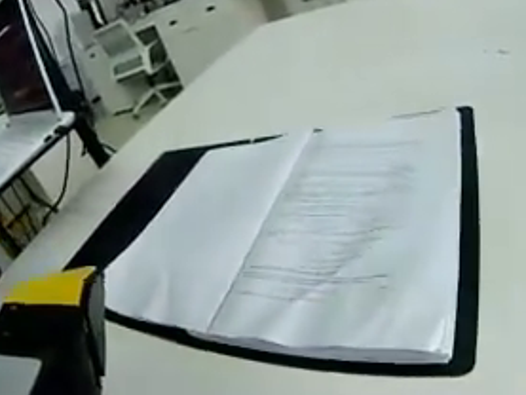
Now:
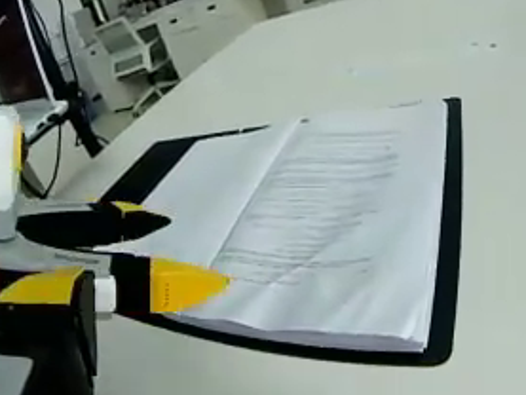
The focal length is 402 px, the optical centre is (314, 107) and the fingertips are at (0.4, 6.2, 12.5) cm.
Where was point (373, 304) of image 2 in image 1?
[398, 318]
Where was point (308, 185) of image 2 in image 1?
[326, 198]
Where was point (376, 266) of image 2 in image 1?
[399, 281]
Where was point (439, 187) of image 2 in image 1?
[456, 198]
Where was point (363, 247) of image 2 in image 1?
[385, 262]
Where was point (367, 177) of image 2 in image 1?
[385, 190]
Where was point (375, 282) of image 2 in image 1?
[398, 296]
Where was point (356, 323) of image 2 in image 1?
[382, 338]
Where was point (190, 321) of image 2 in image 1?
[215, 339]
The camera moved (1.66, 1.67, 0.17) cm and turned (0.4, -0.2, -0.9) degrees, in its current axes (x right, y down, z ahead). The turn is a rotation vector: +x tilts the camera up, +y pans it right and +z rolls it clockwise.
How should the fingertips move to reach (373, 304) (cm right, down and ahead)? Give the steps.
In image 1: (398, 318)
Lens distortion: too large to triangulate
Depth: about 23.2 cm
Right of the camera: about 3.8 cm
Down from the camera: about 12.5 cm
Offset = (right, down, depth) - fingertips = (3.8, 12.5, 23.2) - (0.4, 6.2, 12.5) = (3.4, 6.3, 10.7) cm
Between the fingers? no
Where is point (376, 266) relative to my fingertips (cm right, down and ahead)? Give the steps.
In image 1: (399, 281)
Lens distortion: too large to triangulate
Depth: about 26.0 cm
Right of the camera: about 4.3 cm
Down from the camera: about 11.0 cm
Offset = (right, down, depth) - fingertips = (4.3, 11.0, 26.0) - (0.4, 6.2, 12.5) = (3.9, 4.8, 13.5) cm
Between the fingers? no
